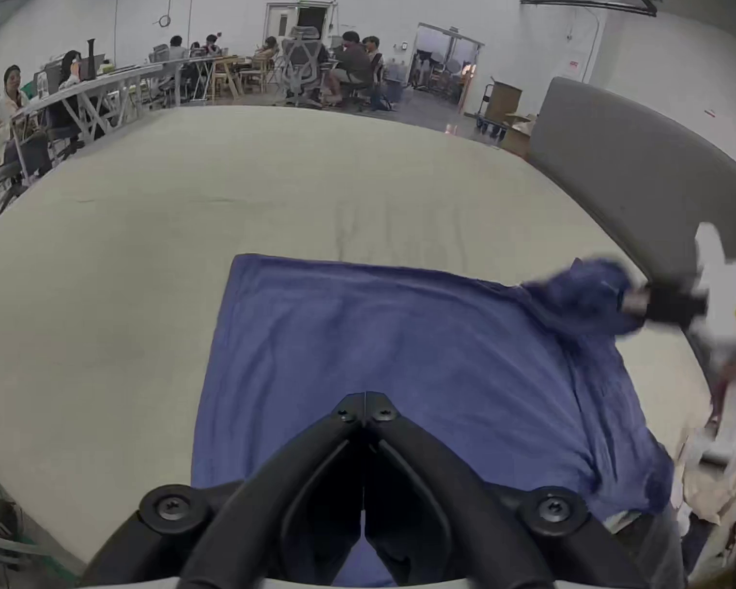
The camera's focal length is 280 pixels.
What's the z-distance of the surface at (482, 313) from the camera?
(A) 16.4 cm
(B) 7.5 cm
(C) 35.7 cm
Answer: (C) 35.7 cm
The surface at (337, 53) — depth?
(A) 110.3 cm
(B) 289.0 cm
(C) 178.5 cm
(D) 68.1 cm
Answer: (B) 289.0 cm
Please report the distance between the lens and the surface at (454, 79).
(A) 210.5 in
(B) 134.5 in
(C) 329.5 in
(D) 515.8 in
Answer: (A) 210.5 in
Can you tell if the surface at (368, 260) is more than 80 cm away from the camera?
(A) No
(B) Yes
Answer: (A) No
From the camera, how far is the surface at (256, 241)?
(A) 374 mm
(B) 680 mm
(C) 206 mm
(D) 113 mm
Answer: (A) 374 mm
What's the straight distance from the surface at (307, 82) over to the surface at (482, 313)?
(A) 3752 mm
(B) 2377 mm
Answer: (A) 3752 mm
